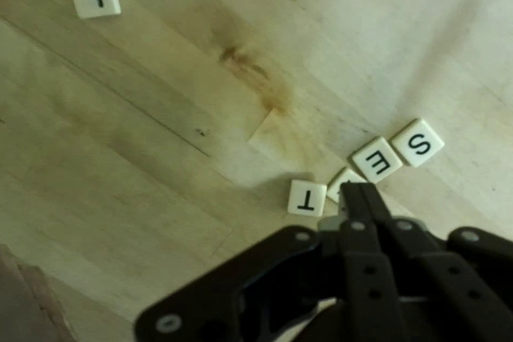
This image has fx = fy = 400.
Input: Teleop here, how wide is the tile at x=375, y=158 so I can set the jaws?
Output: ~19 mm
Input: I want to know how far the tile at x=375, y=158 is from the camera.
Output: ~200 mm
